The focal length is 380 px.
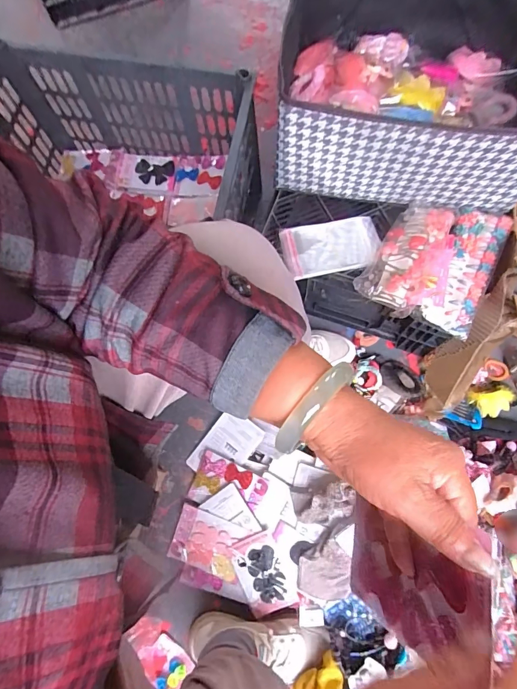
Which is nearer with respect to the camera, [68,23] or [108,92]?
[108,92]

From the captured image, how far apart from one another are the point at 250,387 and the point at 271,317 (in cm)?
4.7

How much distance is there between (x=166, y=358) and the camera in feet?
0.83

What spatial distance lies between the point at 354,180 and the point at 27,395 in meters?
0.57

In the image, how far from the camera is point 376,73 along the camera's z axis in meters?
0.64

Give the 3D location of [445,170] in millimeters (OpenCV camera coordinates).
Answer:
(280, -257, 564)

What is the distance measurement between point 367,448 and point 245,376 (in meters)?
0.09

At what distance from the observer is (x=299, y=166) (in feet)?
2.04

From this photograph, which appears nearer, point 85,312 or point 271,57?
point 85,312

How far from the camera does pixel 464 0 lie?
0.65 meters

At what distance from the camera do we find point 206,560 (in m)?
0.66

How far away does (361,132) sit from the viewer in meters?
0.52

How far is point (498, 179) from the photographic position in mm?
569

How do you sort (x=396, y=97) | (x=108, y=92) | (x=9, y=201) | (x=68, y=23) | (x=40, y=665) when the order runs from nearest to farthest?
(x=40, y=665)
(x=9, y=201)
(x=396, y=97)
(x=108, y=92)
(x=68, y=23)

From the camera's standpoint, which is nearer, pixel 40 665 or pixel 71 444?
pixel 40 665

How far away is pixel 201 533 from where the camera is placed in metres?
0.68

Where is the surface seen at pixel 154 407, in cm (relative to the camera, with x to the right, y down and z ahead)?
(-10.4, 6.6, 38.7)

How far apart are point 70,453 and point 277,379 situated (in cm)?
13.2

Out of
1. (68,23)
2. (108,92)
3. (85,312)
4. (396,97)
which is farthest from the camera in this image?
(68,23)

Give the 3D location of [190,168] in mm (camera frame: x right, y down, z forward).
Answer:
(-151, -394, 891)

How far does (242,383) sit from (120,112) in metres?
0.82

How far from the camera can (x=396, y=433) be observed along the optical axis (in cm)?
20.8

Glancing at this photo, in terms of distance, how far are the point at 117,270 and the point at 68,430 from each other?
0.344 ft
